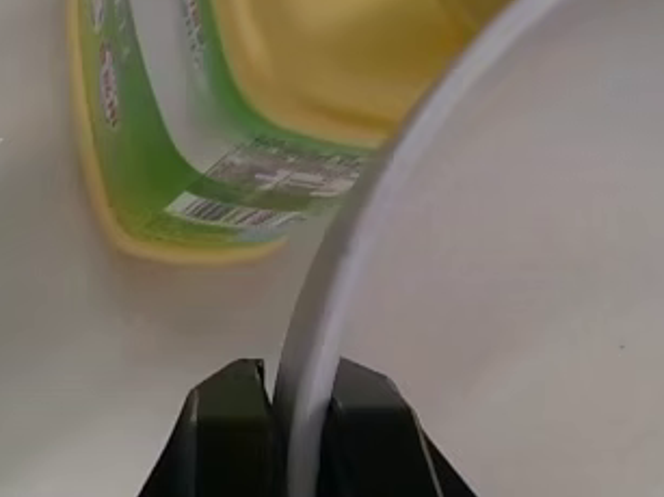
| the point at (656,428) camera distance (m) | 0.139 |
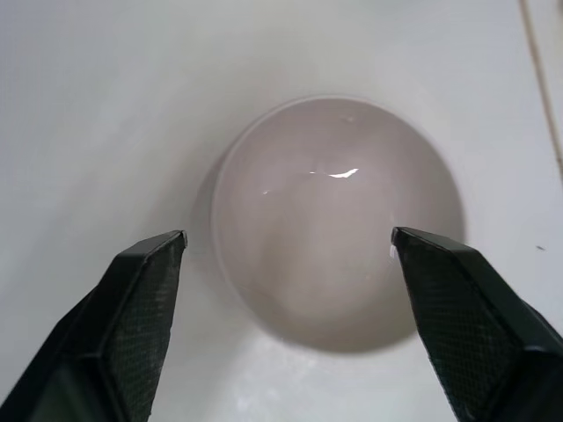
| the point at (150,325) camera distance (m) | 0.075 |
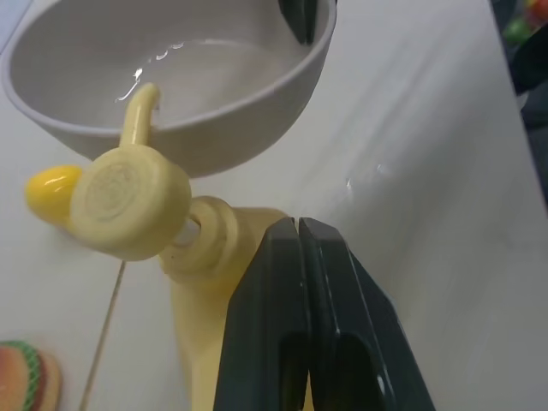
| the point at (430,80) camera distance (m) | 0.326 |
